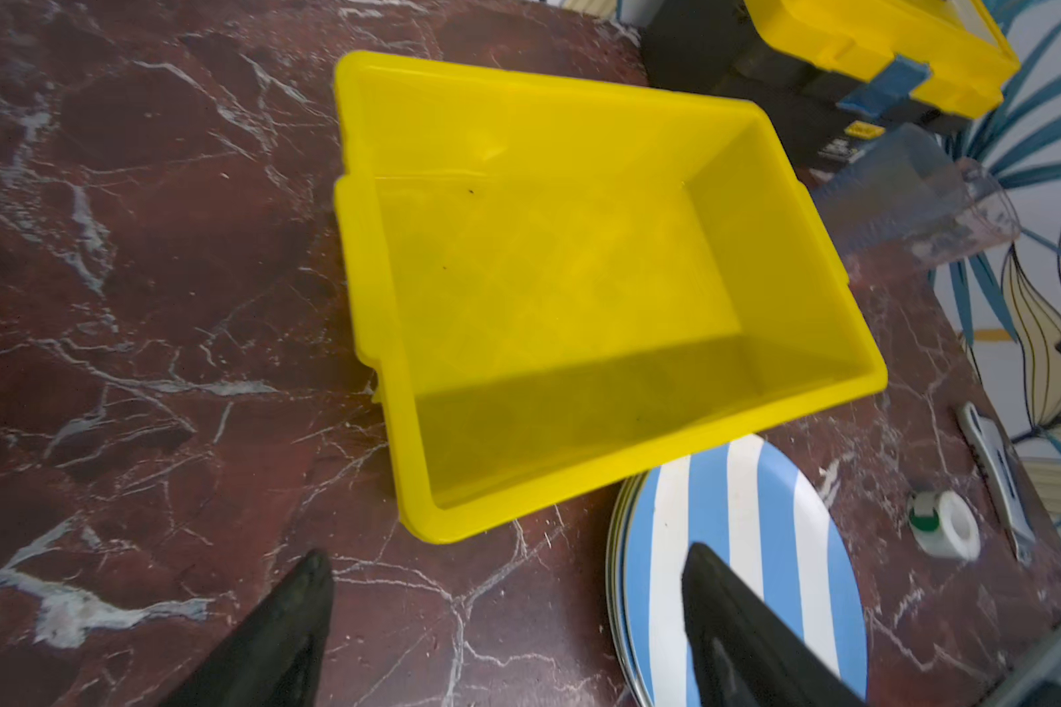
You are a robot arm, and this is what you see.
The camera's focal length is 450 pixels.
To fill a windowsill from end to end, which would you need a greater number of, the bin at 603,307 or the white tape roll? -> the white tape roll
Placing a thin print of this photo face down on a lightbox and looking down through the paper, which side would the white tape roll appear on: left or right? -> left
